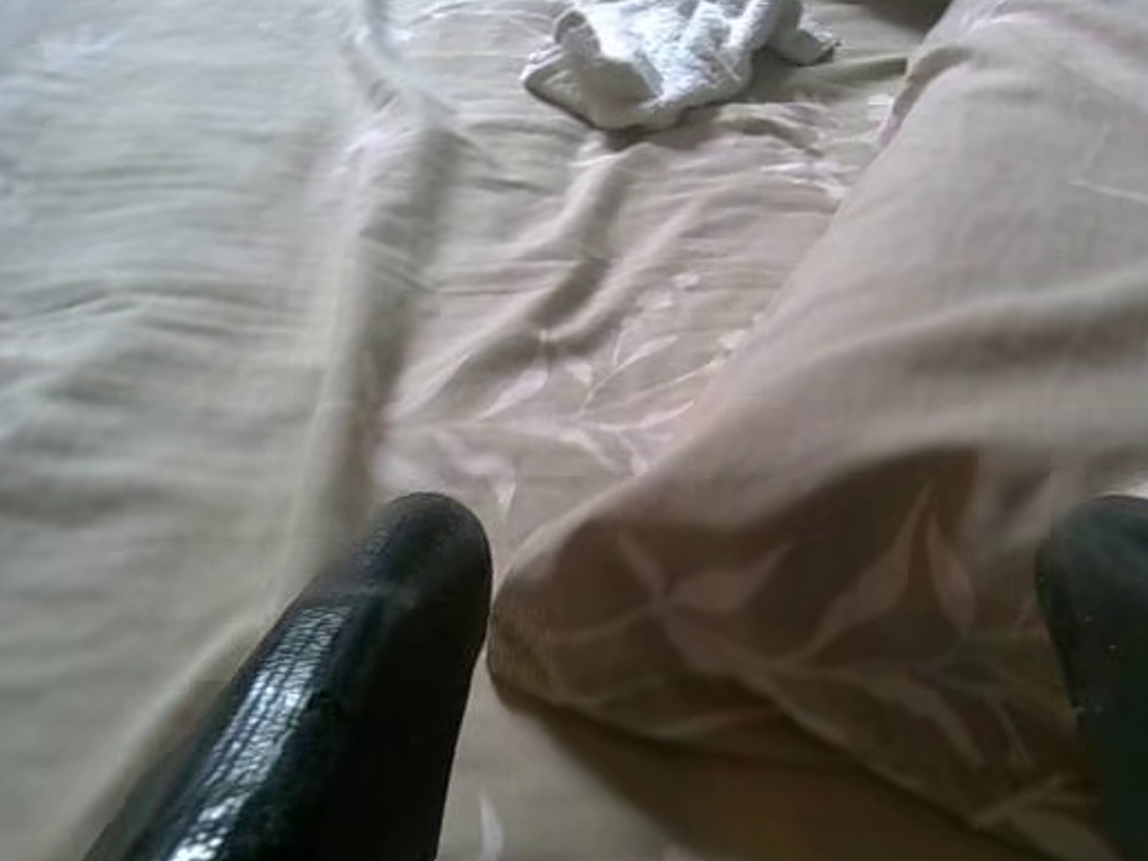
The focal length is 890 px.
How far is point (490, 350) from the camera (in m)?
0.369
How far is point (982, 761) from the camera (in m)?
0.226
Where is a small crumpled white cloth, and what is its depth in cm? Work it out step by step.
Pixel: (661, 34)
Edges: (523, 72), (818, 30)
Size in the image = √((818 - 523)² + (72 - 30)²) = 298 px
Real size ≈ 18.5 cm
Distance from the camera = focal length × real size / size in the image = 890 × 18.5 / 298 = 55.3 cm
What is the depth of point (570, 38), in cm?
48.1
